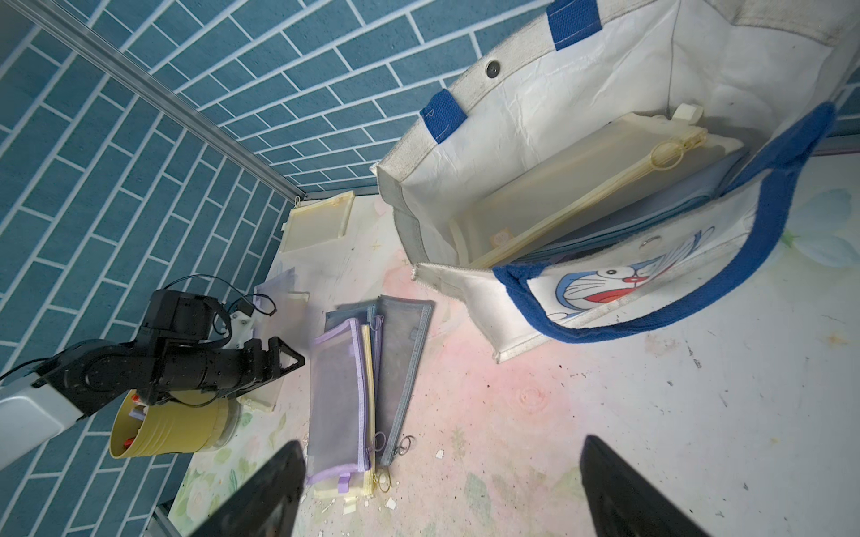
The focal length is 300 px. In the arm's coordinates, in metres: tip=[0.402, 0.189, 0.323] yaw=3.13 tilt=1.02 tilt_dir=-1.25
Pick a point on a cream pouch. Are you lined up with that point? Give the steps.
Cream pouch: pixel (582, 185)
Where the gripper would land if lowered vertically: (562, 447)
Gap right in the image: about 0.073 m
Gap up in the image: about 0.216 m
Image right, in the arm's axes = (cos(yaw), sin(yaw)) = (cos(3.13), sin(3.13)) = (-1.000, 0.012)
Image up, in the arm's axes = (-sin(yaw), cos(yaw)) = (-0.012, -1.000)
Move = gap right * image right + gap up * image up = 0.073 * (-1.000, 0.012) + 0.216 * (-0.012, -1.000) = (-0.076, -0.215) m
Goal = tip + move = (0.402, 0.189) + (-0.076, -0.215) = (0.326, -0.026) m
Length of the move = sqrt((-0.076)^2 + (-0.215)^2) = 0.228 m
Lined up (within 0.02 m)? 0.228 >= 0.02, so no
